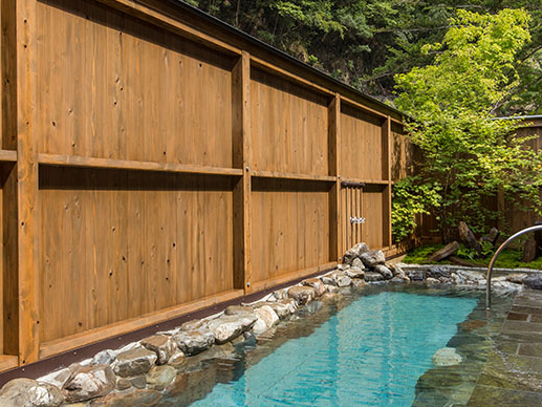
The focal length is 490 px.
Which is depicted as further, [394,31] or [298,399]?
[394,31]

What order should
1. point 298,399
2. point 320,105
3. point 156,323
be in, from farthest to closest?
point 320,105 → point 156,323 → point 298,399

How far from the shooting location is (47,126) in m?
3.18

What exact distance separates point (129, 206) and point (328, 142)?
372 centimetres

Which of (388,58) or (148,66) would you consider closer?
(148,66)

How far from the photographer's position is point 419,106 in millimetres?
9854

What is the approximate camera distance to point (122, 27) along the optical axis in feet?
12.2

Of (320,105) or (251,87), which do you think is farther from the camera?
(320,105)

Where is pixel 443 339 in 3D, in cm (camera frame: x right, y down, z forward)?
(151, 118, 421)

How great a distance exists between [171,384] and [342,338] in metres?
1.65

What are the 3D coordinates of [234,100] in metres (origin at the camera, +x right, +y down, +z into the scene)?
(-0.35, -1.02, 4.93)

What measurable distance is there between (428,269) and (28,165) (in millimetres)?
5949

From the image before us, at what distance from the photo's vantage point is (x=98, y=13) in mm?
3550

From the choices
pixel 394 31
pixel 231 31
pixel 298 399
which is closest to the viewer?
pixel 298 399

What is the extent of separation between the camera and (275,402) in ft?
9.95

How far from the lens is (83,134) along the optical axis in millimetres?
3413

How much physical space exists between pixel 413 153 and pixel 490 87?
196 centimetres

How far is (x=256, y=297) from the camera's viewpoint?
5.12 meters

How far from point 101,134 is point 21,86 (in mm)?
716

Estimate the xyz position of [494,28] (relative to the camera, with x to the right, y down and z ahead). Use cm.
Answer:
(488, -380, 1036)

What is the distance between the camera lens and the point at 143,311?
3.86 meters

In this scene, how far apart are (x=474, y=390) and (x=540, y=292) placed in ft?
11.8

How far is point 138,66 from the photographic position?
12.7ft
